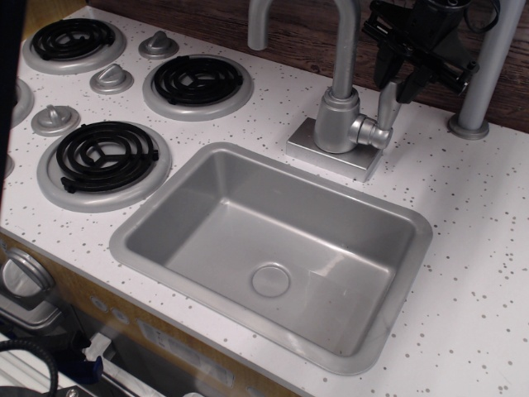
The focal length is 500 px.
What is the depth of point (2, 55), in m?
0.13
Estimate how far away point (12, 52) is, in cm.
13.5
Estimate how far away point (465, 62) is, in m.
0.40
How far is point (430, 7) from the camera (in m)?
0.37
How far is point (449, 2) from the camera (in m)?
0.36
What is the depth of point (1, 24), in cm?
12.9
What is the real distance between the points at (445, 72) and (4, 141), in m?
0.36
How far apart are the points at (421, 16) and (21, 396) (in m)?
0.37
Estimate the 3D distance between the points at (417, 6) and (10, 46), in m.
0.32
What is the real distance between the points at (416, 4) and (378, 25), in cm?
5.6
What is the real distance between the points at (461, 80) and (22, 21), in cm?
35.6
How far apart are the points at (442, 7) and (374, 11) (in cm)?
7.0
